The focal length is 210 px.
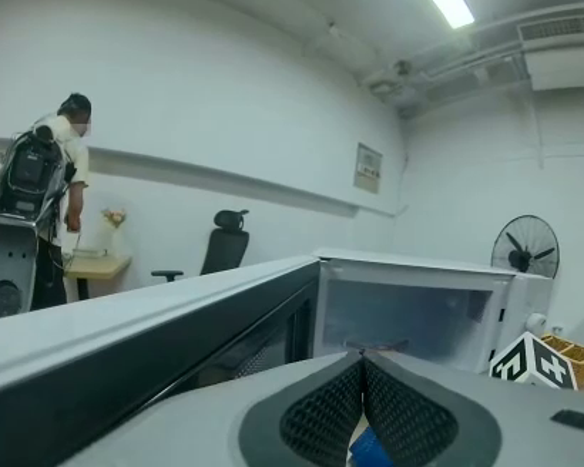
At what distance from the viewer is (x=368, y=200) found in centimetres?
249.0

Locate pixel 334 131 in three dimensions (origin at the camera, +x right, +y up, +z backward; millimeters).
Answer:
(413, 1118, -2220)

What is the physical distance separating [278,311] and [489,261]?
2.439m

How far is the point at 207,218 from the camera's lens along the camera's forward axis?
1.873m

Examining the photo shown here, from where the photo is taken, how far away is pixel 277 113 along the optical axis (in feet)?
6.360

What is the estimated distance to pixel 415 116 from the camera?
256.1 centimetres

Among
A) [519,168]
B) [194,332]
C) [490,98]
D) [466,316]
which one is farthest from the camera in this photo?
[490,98]

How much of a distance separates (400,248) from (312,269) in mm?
2718

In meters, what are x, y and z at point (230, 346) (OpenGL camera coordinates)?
(-0.031, -0.051, -0.095)

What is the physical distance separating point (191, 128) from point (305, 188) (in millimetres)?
1124

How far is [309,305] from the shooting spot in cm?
24.5

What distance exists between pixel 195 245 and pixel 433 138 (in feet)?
9.717

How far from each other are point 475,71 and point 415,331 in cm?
289.3

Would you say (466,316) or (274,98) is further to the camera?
(274,98)

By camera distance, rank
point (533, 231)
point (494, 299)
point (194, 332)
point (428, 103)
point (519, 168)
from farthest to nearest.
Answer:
point (428, 103) → point (519, 168) → point (533, 231) → point (494, 299) → point (194, 332)

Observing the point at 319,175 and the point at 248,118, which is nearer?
the point at 248,118

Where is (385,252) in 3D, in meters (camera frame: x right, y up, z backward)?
(1.242, -0.258, -2.702)

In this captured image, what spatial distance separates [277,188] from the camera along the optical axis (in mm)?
2104

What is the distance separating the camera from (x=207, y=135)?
1.713 meters

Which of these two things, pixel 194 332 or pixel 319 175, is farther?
pixel 319 175

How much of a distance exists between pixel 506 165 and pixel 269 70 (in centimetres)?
257.9

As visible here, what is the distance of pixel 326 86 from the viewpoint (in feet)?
6.993

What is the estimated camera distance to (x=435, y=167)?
2247mm
